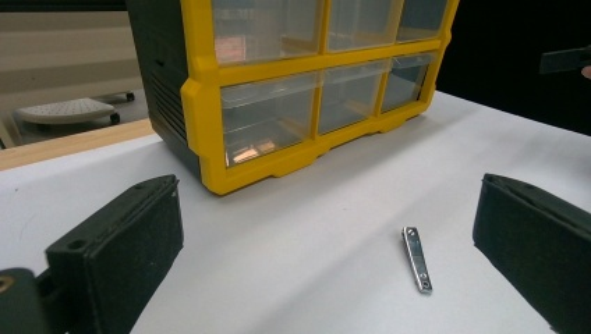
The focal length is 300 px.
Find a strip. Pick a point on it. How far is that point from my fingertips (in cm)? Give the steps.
Where the fingertips would meet: pixel (321, 187), depth ≈ 11.4 cm
Strip: pixel (417, 258), depth ≈ 23.8 cm
Ahead = object depth - fingertip depth = 23.8 - 11.4 = 12.4 cm
Right of the fingertips ≈ 8.6 cm
Down from the fingertips ≈ 6.4 cm
Total distance = sqrt(ahead^2 + right^2 + down^2) = sqrt(12.4^2 + 8.6^2 + 6.4^2) = 16.4 cm
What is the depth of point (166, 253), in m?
0.080
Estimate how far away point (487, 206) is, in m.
0.083
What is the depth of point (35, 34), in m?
1.051
